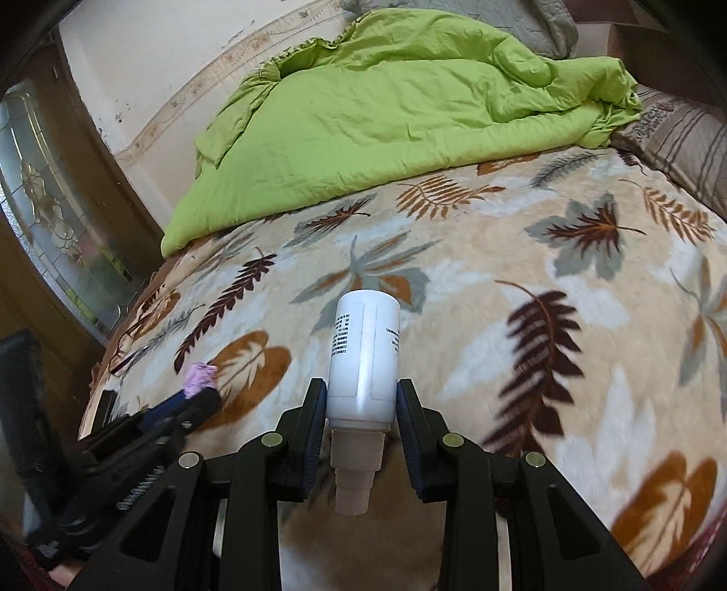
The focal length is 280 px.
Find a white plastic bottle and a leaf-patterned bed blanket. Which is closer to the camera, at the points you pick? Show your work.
White plastic bottle: at (364, 352), depth ~ 11.2 cm
Leaf-patterned bed blanket: at (559, 288), depth ~ 18.5 cm
Compare the depths: 11.2 < 18.5
Answer: white plastic bottle
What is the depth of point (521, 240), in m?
0.240
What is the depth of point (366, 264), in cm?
30.9
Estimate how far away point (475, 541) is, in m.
0.042
